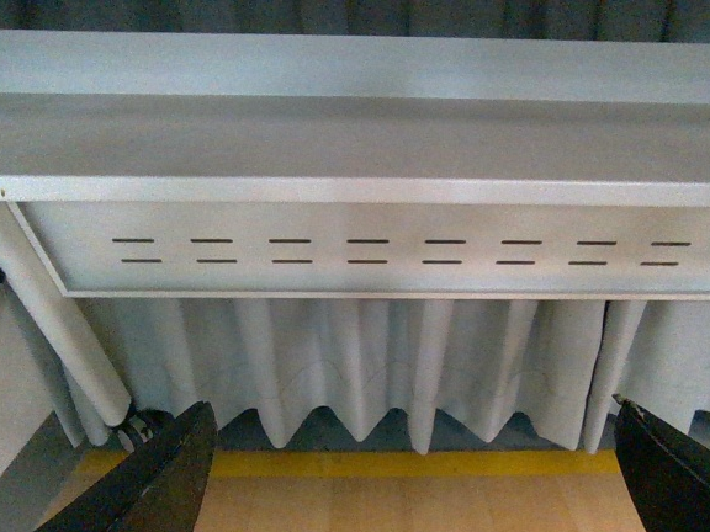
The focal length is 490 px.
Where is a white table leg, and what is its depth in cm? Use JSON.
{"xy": [53, 314], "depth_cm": 57.3}
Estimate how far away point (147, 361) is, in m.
0.760
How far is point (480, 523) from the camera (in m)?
0.712
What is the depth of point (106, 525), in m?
0.066
